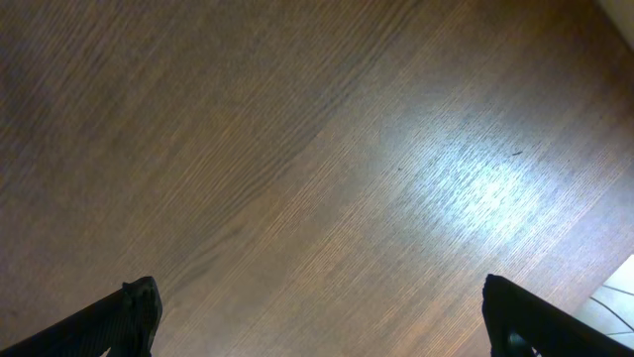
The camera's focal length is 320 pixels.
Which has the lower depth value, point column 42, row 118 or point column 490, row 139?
Point column 42, row 118.

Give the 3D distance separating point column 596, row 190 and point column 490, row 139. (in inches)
5.6 inches.

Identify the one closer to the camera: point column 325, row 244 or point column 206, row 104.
Point column 206, row 104.

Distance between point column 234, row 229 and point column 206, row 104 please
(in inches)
4.5 inches.

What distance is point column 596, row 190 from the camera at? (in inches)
13.4 inches.

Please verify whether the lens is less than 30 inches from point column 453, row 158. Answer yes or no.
Yes.

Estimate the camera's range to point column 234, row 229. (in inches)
11.8 inches.

